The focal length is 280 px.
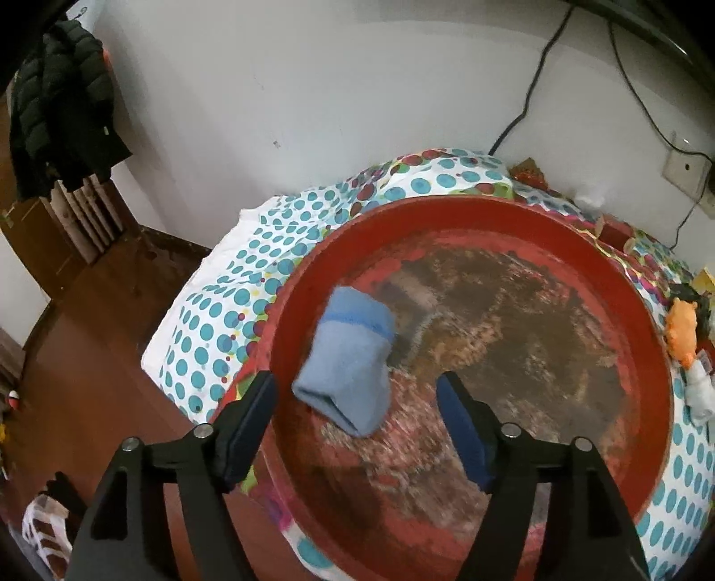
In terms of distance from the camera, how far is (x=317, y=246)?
211 millimetres

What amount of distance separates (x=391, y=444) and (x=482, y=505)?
0.236 ft

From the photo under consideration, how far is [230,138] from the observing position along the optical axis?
56.2cm

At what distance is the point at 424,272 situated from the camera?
9.21 inches

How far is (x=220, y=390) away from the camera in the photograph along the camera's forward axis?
1.072 feet

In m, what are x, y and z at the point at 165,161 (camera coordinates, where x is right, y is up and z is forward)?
(-0.737, 0.547, 0.767)

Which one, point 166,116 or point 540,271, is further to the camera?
point 166,116

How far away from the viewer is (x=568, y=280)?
214 millimetres

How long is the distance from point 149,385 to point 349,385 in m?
1.195

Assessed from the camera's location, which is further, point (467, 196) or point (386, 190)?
point (386, 190)

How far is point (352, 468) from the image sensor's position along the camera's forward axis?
0.470 ft

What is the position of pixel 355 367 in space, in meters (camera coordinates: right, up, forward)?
(0.000, -0.034, 0.144)

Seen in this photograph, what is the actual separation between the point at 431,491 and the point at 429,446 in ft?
0.096

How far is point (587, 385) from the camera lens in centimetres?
15.2

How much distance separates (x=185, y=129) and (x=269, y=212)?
0.469m

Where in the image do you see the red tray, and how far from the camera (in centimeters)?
[469,214], 25.1 centimeters

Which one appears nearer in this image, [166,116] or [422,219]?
[422,219]

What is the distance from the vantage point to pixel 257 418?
3.40 inches
